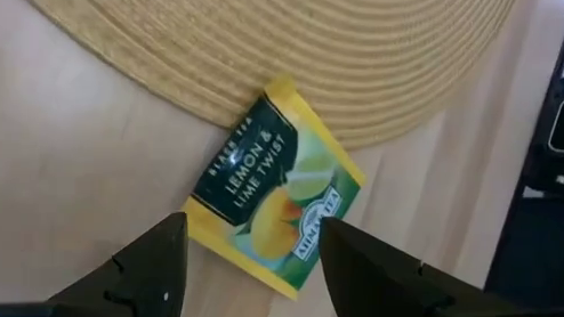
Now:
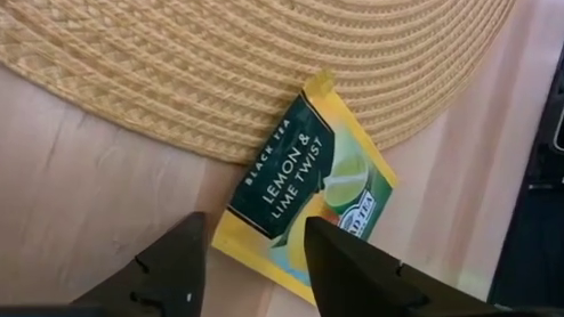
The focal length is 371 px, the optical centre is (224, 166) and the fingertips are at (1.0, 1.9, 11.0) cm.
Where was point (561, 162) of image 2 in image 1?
[554, 162]
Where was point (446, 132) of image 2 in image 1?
[444, 131]
